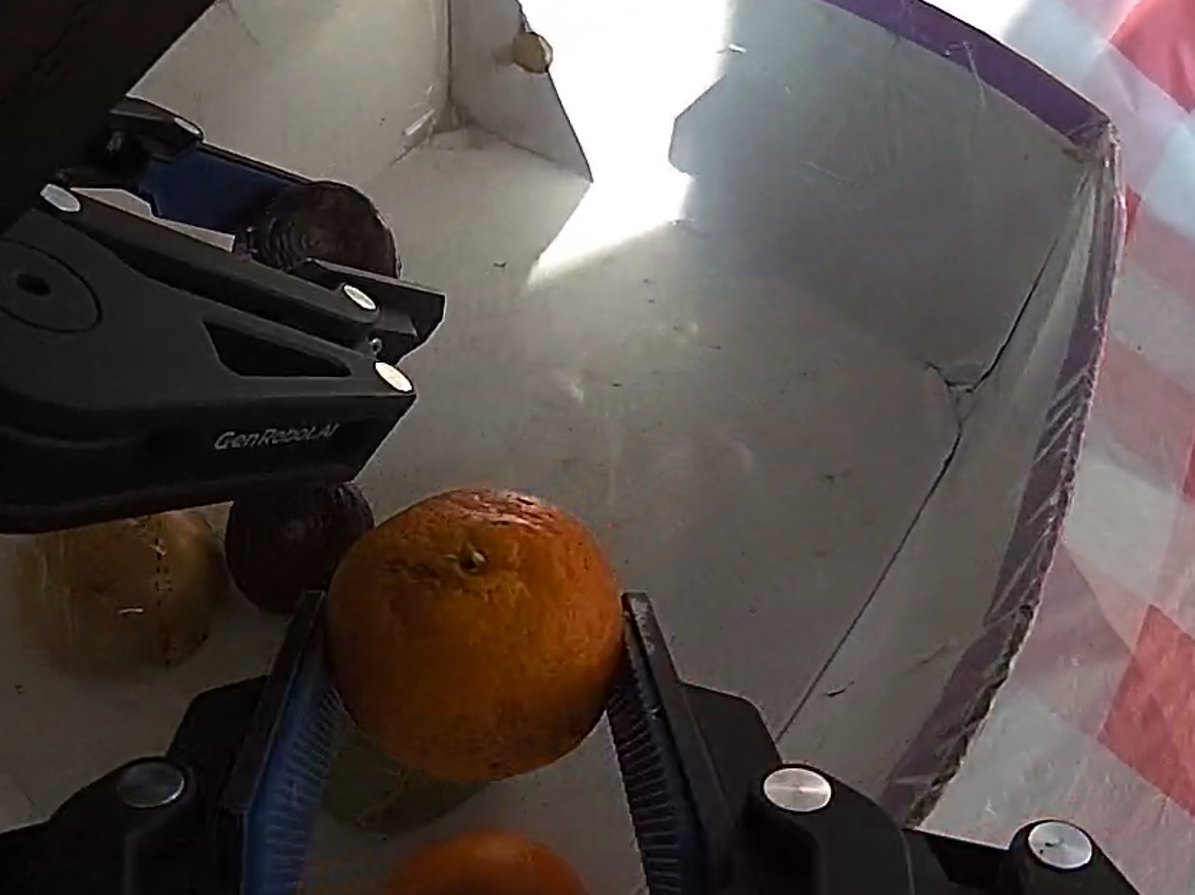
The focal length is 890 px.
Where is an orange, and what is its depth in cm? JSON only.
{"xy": [477, 629], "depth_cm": 9.9}
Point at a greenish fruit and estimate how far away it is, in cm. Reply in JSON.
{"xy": [383, 787], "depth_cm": 18.8}
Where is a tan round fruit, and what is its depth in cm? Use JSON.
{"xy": [117, 593], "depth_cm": 21.5}
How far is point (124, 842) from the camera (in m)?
0.07
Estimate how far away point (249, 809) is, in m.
0.07
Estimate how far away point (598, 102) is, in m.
0.32
